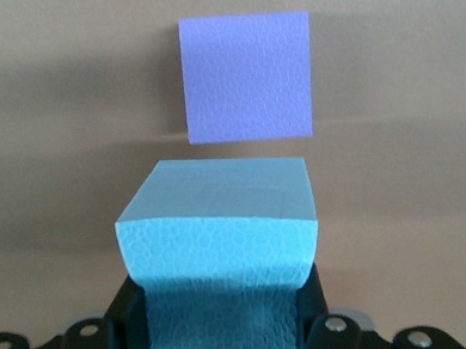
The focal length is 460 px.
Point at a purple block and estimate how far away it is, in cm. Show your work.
Pixel: (245, 62)
Edge pixels: (184, 81), (310, 73)
Apparent size = sqrt((310 - 184)^2 + (81 - 73)^2) = 126 px
True size: about 5.8 cm
Depth = focal length * true size / apparent size = 460 * 5.8 / 126 = 21.2 cm
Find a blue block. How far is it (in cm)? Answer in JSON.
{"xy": [216, 233], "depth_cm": 13.1}
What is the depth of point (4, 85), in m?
0.269
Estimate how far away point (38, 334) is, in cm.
31.1
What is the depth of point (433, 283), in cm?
31.3
